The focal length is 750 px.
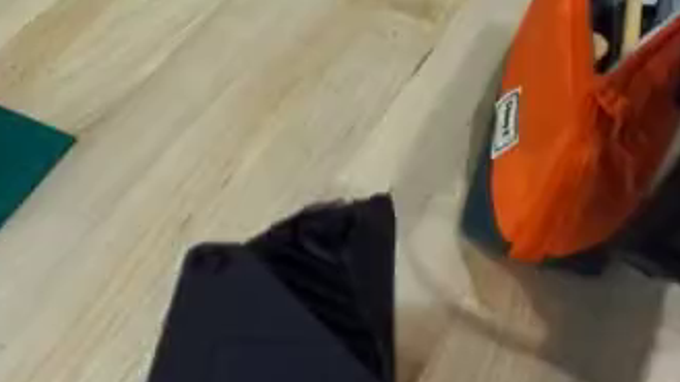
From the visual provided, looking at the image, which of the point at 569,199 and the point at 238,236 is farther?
the point at 238,236

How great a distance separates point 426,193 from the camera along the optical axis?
0.41 meters

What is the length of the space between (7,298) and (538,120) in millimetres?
272

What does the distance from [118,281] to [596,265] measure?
24.3 cm

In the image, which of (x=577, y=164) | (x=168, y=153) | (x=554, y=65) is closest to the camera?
(x=577, y=164)

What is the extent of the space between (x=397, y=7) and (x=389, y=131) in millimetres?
105

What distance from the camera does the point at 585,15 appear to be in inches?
13.87

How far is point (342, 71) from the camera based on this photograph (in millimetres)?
463

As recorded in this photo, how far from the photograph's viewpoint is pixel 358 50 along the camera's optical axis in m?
0.47

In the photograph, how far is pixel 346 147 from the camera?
431 mm

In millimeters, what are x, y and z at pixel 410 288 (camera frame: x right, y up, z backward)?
(36, -49, -383)

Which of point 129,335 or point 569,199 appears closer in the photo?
point 569,199

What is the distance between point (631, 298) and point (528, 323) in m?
0.06

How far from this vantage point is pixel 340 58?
46.9cm

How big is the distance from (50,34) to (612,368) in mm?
382

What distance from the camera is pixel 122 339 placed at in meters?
0.37

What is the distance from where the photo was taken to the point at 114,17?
1.604ft

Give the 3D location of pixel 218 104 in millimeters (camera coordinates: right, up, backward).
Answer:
(-71, 51, -449)

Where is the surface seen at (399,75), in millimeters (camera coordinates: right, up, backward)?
(37, 72, -461)

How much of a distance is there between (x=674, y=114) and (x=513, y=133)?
0.268 feet

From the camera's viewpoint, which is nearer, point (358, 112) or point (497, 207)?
point (497, 207)

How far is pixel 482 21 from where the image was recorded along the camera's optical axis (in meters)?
0.49

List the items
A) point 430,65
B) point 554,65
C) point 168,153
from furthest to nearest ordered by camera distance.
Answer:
1. point 430,65
2. point 168,153
3. point 554,65
